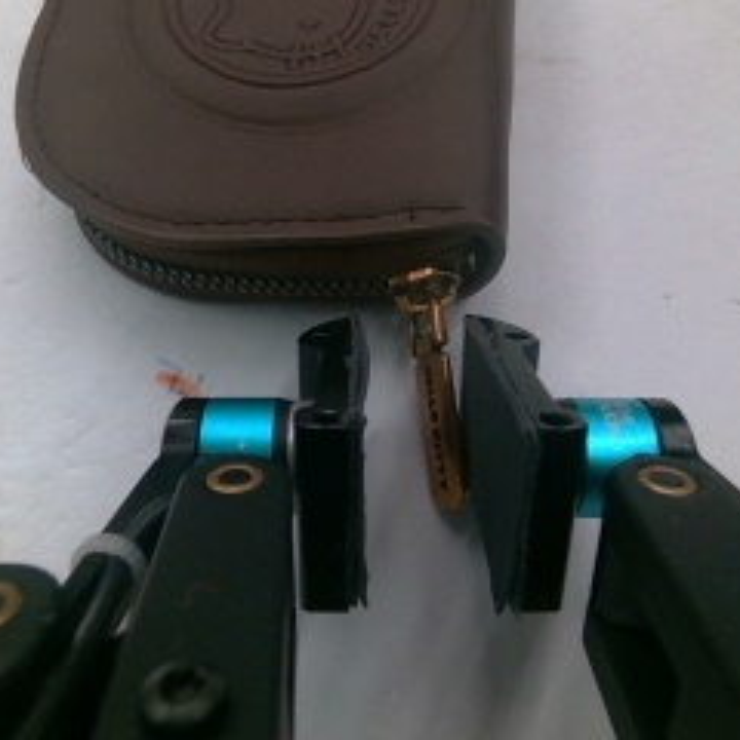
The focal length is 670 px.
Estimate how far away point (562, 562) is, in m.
0.08
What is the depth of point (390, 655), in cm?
9.8
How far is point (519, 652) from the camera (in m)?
0.10
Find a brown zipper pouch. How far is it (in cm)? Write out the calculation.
Position in the image: (266, 137)
Edges: (23, 149), (504, 149)
Apparent span = 504 - 23 = 481 px
Actual span ≈ 7.8 cm
Depth = focal length * actual span / apparent span = 670 * 7.8 / 481 = 10.9 cm
